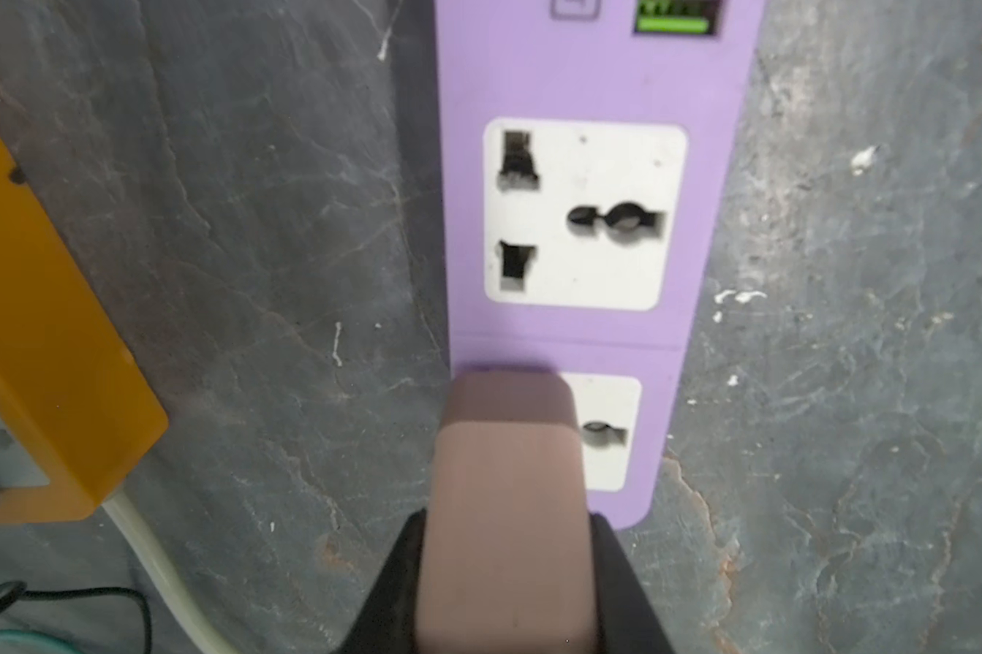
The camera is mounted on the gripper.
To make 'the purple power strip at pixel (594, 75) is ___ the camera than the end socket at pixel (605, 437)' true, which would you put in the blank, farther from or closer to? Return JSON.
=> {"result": "closer to"}
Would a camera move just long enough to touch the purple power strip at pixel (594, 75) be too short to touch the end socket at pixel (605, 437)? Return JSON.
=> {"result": "yes"}
